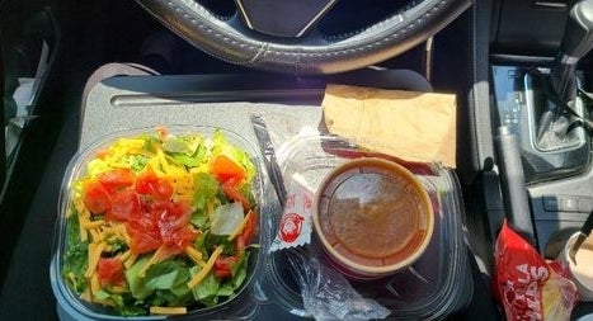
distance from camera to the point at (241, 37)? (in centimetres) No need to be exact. Depth: 106 cm.
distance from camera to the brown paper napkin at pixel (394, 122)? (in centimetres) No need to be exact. Depth: 110 cm.
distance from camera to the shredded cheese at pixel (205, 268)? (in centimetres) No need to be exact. Depth: 99 cm.
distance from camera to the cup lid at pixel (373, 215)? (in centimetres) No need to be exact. Depth: 100 cm.
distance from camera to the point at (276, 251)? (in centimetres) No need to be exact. Depth: 104 cm.
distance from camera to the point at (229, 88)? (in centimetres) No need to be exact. Depth: 116 cm.
